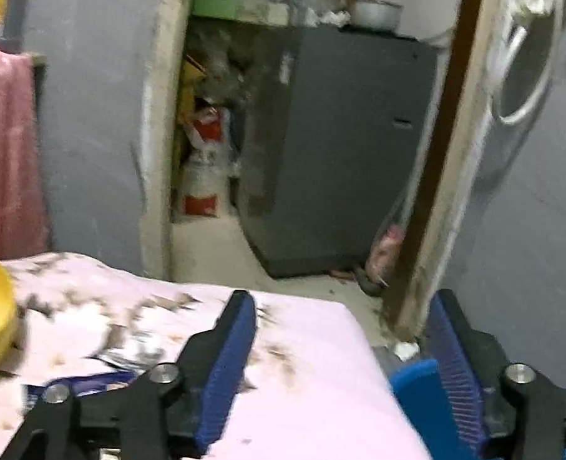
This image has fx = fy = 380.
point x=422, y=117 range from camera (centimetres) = 120.7
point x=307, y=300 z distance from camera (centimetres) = 43.8
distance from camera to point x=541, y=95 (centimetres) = 72.1
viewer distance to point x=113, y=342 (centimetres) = 32.2
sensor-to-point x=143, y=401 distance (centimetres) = 7.1
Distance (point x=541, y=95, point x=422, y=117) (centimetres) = 51.0
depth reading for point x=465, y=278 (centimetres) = 102.2
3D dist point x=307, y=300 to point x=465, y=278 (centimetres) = 76.9
